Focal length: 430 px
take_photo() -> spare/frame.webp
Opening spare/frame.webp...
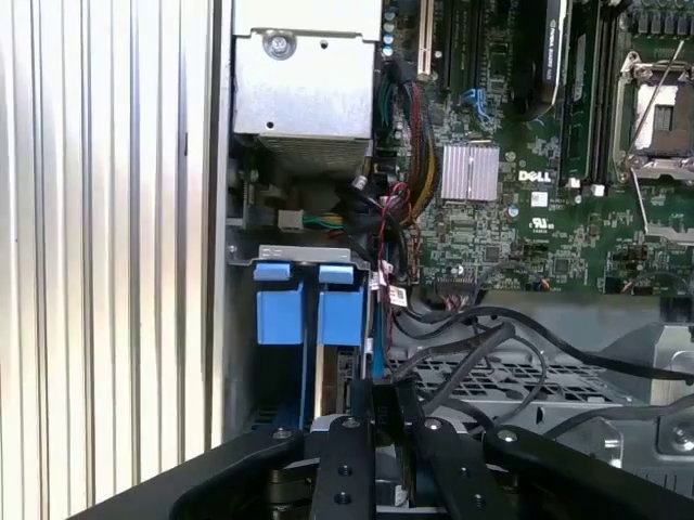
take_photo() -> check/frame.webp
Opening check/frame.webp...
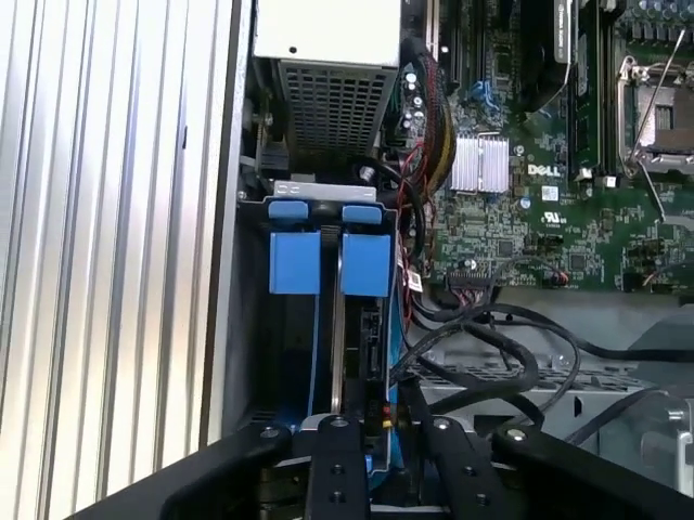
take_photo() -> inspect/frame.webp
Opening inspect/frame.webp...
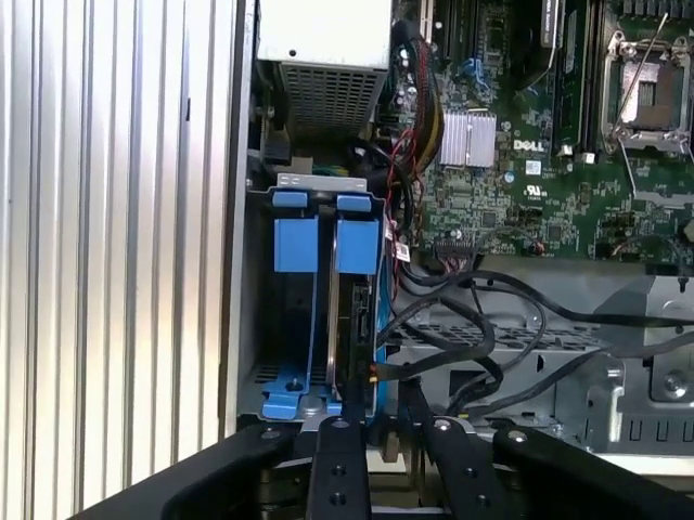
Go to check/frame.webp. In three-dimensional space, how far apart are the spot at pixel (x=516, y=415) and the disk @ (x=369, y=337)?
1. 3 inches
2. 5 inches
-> 2
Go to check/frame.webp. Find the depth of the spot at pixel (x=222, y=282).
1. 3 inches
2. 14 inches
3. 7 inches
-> 3
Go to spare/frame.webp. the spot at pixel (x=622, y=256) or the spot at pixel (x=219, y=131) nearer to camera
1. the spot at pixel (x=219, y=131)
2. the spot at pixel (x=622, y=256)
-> 1
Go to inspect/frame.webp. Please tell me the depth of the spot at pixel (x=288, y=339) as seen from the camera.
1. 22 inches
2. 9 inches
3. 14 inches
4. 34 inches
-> 3
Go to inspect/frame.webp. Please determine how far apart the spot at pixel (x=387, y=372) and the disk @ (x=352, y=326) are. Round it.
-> 1 inch.
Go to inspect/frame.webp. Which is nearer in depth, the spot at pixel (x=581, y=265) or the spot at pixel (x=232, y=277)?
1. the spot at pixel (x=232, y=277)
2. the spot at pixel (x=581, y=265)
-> 1
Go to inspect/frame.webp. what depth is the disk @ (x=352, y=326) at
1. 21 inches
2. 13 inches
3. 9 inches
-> 3
